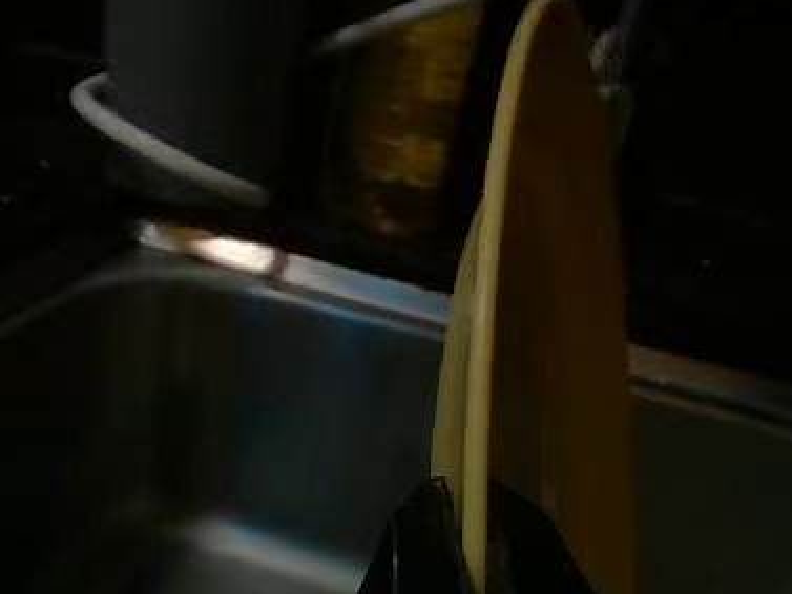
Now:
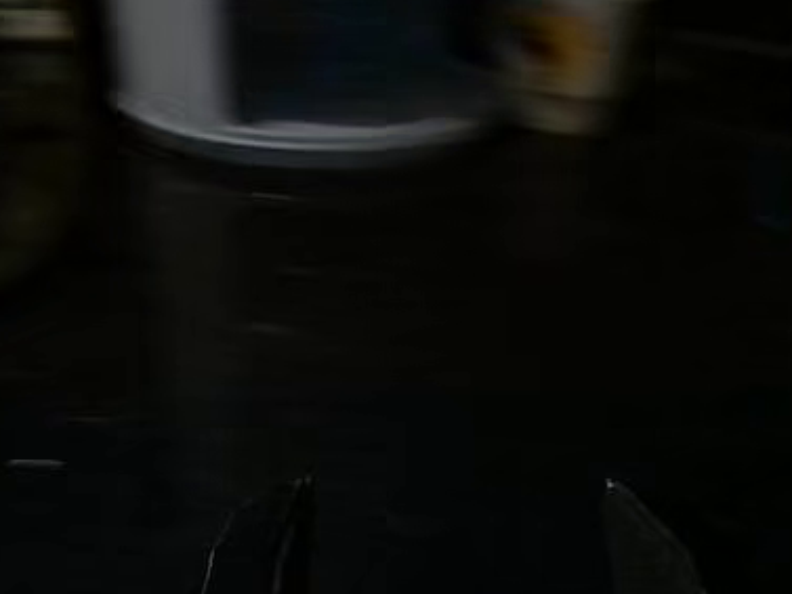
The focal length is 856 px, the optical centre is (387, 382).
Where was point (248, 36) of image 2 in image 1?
out of view
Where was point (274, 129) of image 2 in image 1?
out of view
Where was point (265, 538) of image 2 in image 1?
on the gripper
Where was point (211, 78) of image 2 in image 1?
out of view
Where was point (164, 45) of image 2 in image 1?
out of view
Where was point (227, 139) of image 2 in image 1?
out of view
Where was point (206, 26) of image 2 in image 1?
out of view
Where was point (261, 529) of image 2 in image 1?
on the gripper
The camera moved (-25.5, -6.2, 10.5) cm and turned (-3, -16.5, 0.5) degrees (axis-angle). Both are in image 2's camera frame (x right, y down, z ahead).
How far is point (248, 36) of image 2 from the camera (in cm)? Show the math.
In image 1: out of view, so can't triangulate
Depth ≈ 45.4 cm
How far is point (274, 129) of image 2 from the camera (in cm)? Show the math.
In image 1: out of view, so can't triangulate
Depth ≈ 46.9 cm
